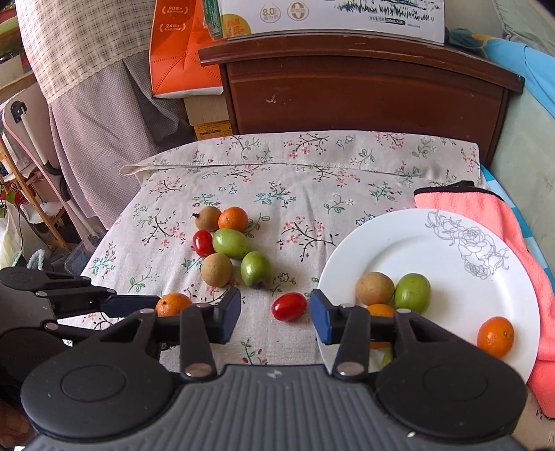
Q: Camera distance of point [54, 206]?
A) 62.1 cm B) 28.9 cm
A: A
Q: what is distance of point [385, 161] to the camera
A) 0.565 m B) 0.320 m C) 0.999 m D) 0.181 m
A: B
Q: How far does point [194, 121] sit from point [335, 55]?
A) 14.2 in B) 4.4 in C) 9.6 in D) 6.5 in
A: A
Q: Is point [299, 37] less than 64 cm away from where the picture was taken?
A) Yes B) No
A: A
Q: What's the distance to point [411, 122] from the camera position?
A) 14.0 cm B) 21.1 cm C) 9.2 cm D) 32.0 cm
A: D
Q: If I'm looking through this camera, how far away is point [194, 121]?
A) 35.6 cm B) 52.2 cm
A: B
